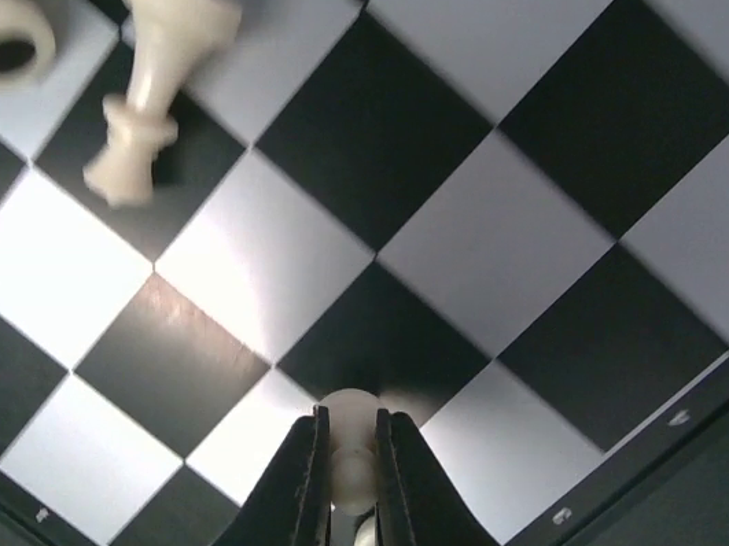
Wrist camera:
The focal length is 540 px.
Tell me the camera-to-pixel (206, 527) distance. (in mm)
about 122 millimeters
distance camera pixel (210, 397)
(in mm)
about 113 millimeters
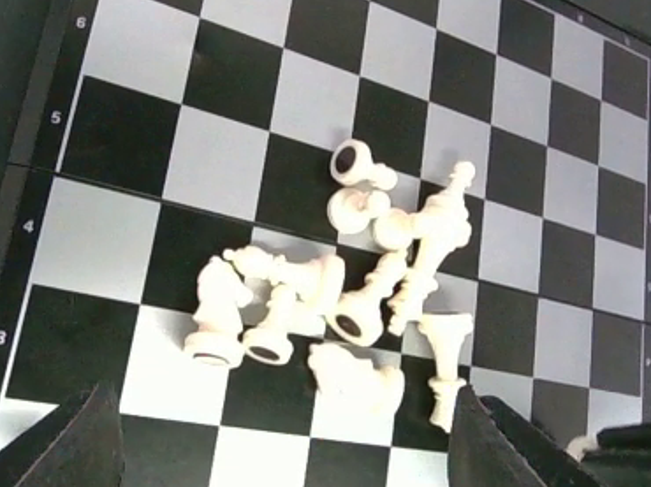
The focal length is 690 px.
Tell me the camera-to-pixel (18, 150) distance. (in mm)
about 192 millimeters
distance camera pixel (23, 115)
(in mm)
about 194 millimeters
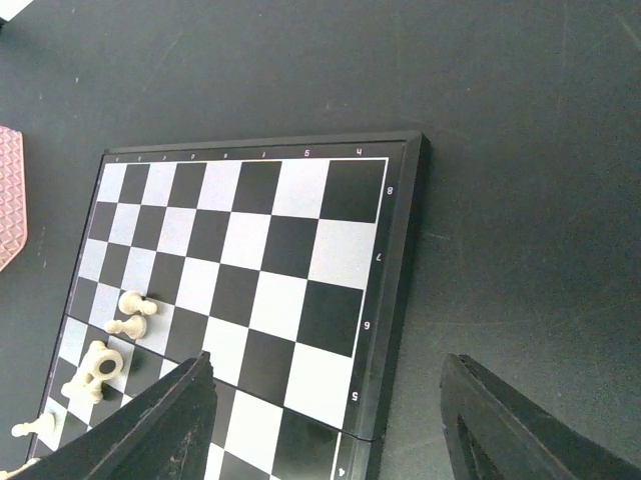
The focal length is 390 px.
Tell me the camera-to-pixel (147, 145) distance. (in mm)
about 326 millimeters
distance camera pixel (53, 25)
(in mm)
about 499 millimeters
